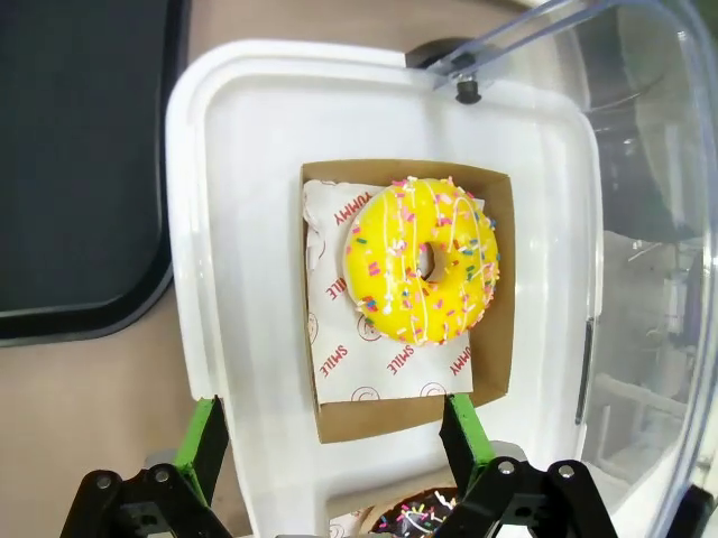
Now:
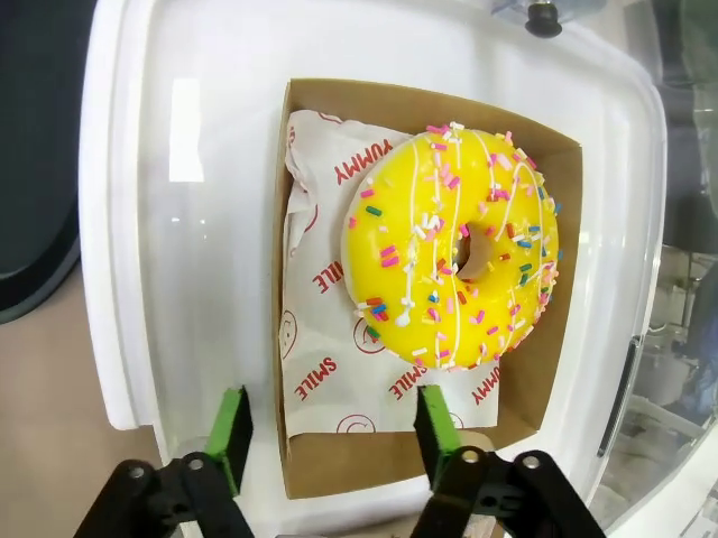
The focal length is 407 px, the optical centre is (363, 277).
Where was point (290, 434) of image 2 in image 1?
[320, 401]
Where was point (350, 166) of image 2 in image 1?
[344, 212]
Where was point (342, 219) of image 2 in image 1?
[342, 248]
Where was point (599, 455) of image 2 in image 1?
[577, 422]
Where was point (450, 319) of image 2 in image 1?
[419, 306]
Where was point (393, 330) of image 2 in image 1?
[382, 317]
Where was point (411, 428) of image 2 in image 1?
[406, 396]
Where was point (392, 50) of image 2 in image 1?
[365, 127]
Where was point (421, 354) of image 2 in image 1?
[402, 333]
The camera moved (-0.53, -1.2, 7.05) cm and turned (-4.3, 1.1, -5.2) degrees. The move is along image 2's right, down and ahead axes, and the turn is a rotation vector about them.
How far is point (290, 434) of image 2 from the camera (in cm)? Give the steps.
In image 1: (320, 401)
Lens distortion: too large to triangulate
Estimated depth ≈ 15.4 cm
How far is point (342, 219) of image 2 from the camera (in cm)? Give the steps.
In image 1: (342, 248)
Lens distortion: small
With the camera's turn undone = (342, 248) rotated by (4.3, -1.1, 5.2) degrees = (338, 215)
Shift in x = 338 - 342 = -4 px, too small to triangulate
Estimated depth ≈ 14.3 cm
